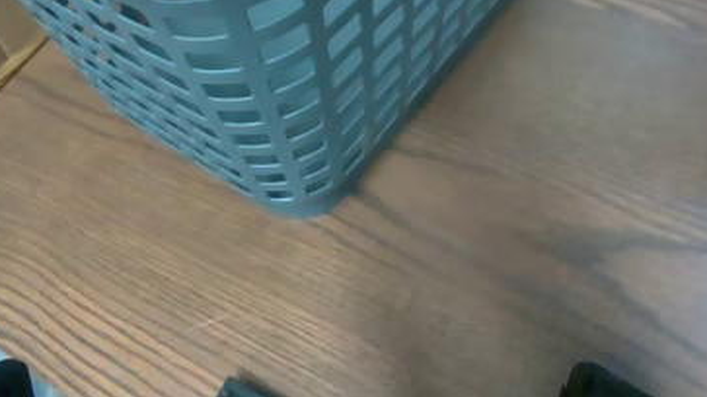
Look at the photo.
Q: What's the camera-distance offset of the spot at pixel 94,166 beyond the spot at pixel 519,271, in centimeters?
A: 8.4
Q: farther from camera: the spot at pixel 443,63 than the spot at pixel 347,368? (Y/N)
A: Y
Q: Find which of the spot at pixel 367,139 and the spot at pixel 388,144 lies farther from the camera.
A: spot at pixel 388,144
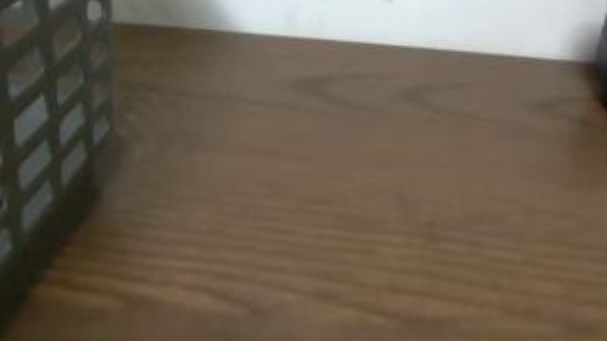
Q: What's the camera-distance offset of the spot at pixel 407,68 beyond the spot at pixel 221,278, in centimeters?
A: 21.3
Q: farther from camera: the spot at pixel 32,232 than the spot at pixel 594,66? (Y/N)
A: N
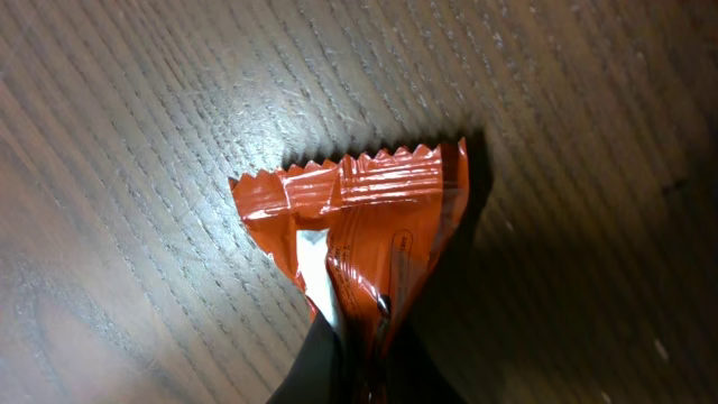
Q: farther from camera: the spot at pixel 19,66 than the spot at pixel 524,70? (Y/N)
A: Y
